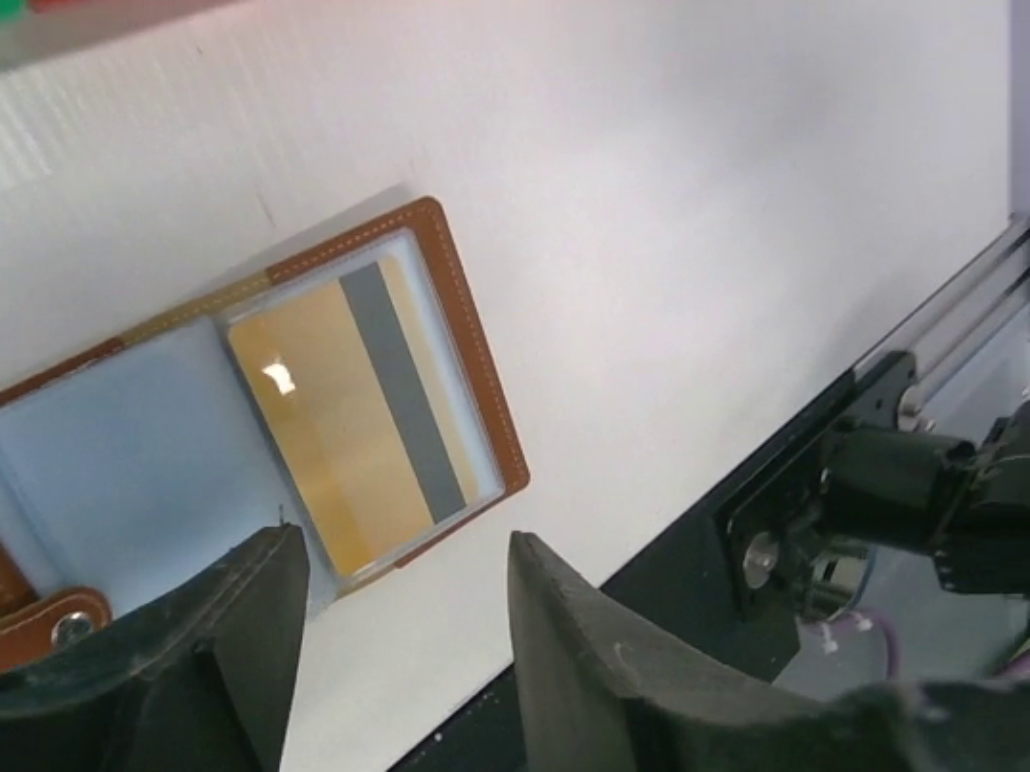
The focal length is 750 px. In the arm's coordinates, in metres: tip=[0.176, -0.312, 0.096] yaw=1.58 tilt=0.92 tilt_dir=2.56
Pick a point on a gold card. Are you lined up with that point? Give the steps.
Gold card: at (351, 422)
Going straight down, the gripper lands at: (251, 476)
Offset right in the image ≈ 0.030 m
Offset up in the image ≈ 0.014 m
Image right, in the arm's axes = (cos(yaw), sin(yaw)) = (cos(1.58), sin(1.58)) = (-0.009, 1.000)
Image up, in the arm's axes = (-sin(yaw), cos(yaw)) = (-1.000, -0.009)
Move = offset right × image right + offset up × image up = 0.030 × (-0.009, 1.000) + 0.014 × (-1.000, -0.009) = (-0.014, 0.030) m
Goal = tip + move = (0.176, -0.312) + (-0.014, 0.030) = (0.162, -0.282) m
Distance to move = √((-0.014)² + 0.030²) = 0.033 m
Lined up (within 0.02 m)? 0.033 ≥ 0.02, so no
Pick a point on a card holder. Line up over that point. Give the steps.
Card holder: at (217, 422)
Going straight down, the gripper lands at: (251, 476)
Offset right in the image ≈ -0.009 m
Offset up in the image ≈ 0.016 m
Image right, in the arm's axes = (cos(yaw), sin(yaw)) = (cos(1.58), sin(1.58)) = (-0.009, 1.000)
Image up, in the arm's axes = (-sin(yaw), cos(yaw)) = (-1.000, -0.009)
Move = offset right × image right + offset up × image up = -0.009 × (-0.009, 1.000) + 0.016 × (-1.000, -0.009) = (-0.016, -0.009) m
Goal = tip + move = (0.176, -0.312) + (-0.016, -0.009) = (0.160, -0.321) m
Distance to move = √((-0.016)² + (-0.009)²) = 0.018 m
Lined up to begin with (within 0.02 m)? 0.018 < 0.02, so yes
